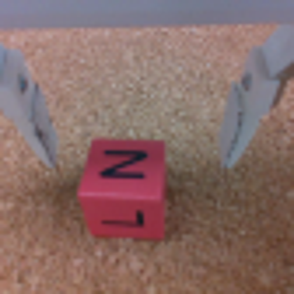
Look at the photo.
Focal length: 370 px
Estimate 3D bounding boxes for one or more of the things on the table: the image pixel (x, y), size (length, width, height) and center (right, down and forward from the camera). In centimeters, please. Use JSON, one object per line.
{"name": "red cube", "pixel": [120, 190], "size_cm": [3.6, 3.3, 3.5], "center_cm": [-0.9, 2.1, 17.3]}

